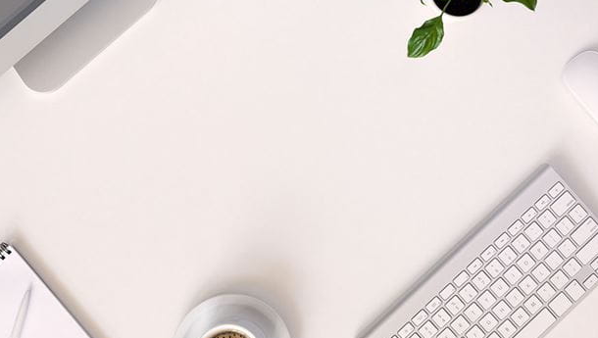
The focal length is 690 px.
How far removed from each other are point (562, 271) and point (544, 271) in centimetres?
2

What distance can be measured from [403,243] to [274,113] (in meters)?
0.22

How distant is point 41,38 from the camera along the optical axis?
692 mm

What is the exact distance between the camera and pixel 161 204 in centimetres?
82

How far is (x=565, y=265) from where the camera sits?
0.81m

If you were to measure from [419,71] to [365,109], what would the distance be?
80mm

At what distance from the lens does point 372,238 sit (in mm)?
820

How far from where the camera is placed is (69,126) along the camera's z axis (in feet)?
2.70

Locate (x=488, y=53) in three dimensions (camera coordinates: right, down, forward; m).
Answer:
(0.23, -0.14, 0.82)

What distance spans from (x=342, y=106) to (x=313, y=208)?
13cm

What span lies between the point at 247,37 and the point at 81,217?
289 mm

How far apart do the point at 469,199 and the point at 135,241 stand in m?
0.40

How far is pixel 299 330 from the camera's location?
32.2 inches

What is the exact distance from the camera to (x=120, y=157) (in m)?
0.82

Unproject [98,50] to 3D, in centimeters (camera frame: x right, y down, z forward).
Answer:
(-23, -14, 80)

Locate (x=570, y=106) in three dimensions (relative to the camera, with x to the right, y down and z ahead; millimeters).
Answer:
(330, -76, 826)

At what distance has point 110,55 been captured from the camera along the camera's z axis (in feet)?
2.71

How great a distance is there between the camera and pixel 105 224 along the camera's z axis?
2.68 ft
